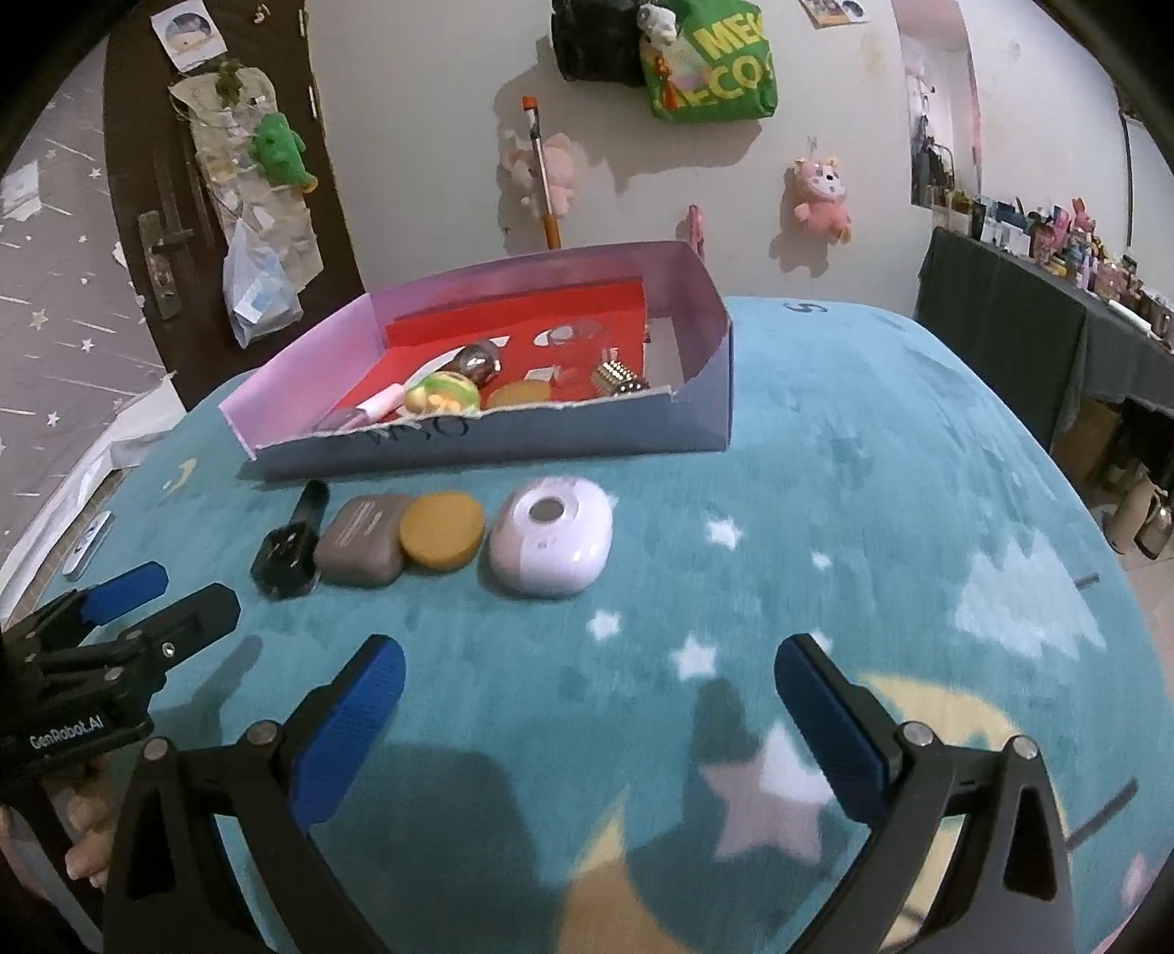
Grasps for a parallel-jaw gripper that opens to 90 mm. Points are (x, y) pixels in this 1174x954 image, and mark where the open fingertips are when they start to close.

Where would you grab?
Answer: [[486, 548], [630, 545]]

